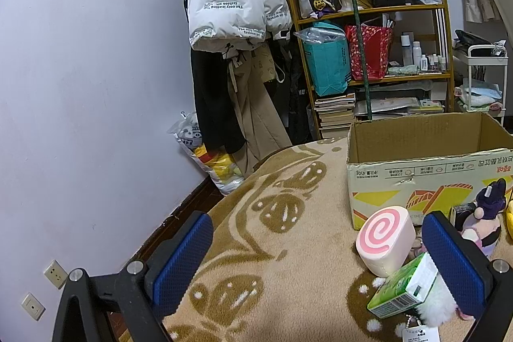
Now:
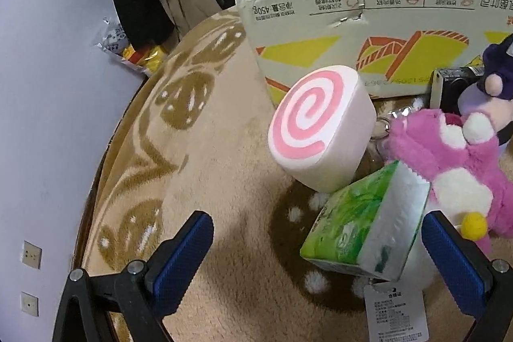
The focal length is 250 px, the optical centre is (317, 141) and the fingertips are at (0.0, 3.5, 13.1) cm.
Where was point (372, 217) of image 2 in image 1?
[412, 273]
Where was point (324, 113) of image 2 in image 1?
[389, 232]
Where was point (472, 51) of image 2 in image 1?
[475, 192]
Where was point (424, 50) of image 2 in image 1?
[445, 196]
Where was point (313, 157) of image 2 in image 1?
[382, 253]
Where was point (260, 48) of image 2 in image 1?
[354, 192]
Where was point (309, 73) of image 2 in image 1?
[380, 209]
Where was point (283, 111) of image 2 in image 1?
[366, 228]
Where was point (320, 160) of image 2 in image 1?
[386, 255]
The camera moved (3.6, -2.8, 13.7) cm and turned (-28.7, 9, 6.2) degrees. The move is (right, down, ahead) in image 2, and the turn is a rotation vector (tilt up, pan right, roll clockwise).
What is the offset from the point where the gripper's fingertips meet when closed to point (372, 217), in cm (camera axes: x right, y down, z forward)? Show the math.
Same point in image 1: (412, 273)
Lens distortion: too large to triangulate
Depth ≈ 9.6 cm
Right of the camera ≈ 2.2 cm
Down from the camera ≈ 3.1 cm
From the fingertips = (right, down, depth) − fingertips = (2.2, 3.1, 9.6) − (0.0, 3.5, 13.1) = (2.2, -0.4, -3.5) cm
Would closing now pinch that exact spot? maybe
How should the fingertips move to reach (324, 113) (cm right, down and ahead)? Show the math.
Same point in image 1: (389, 232)
Lens distortion: too large to triangulate
Depth ≈ 14.9 cm
Right of the camera = (x − centre x) × depth ÷ focal length = (324 − 317) × 14.9 ÷ 250 = 0.4 cm
Down from the camera = (y − centre y) × depth ÷ focal length = (113 − 141) × 14.9 ÷ 250 = -1.7 cm
From the fingertips = (right, down, depth) − fingertips = (0.4, -1.7, 14.9) − (0.0, 3.5, 13.1) = (0.4, -5.2, 1.8) cm
Would closing now pinch that exact spot? no
